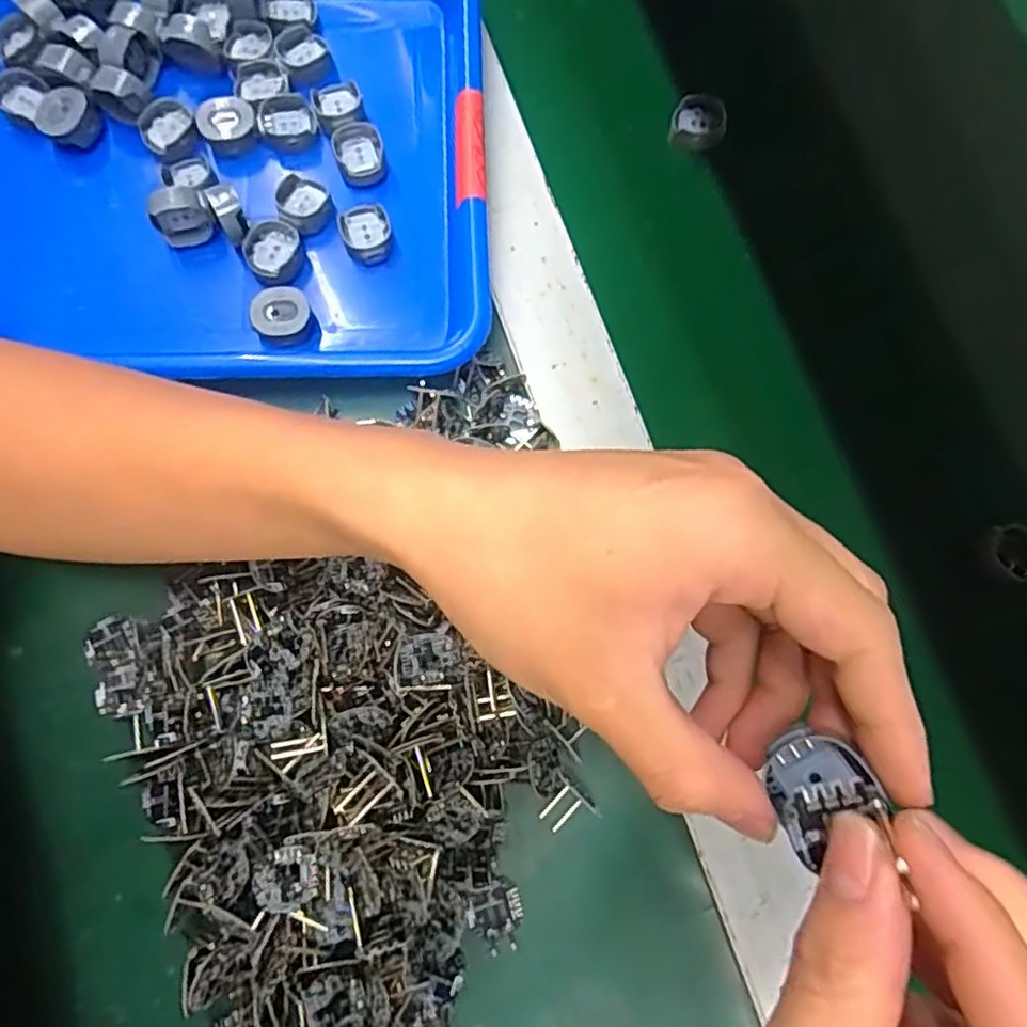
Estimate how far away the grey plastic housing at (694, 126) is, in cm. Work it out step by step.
Endpoints: (670, 122), (727, 122)
True size ~ 3.2 cm
Size in the image = 727 - 670 = 57 px
Focal length ~ 700 px
Distance = focal length * true size / size in the image = 700 * 3.2 / 57 = 39.3 cm
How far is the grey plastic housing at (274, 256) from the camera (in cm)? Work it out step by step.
Endpoints: (273, 219), (273, 285)
True size ~ 3.2 cm
Size in the image = 285 - 219 = 66 px
Distance = focal length * true size / size in the image = 700 * 3.2 / 66 = 33.9 cm
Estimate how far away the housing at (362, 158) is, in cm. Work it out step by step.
Endpoints: (351, 122), (368, 187)
True size ~ 3.4 cm
Size in the image = sqrt((368 - 351)**2 + (187 - 122)**2) = 67 px
Distance = focal length * true size / size in the image = 700 * 3.4 / 67 = 35.5 cm
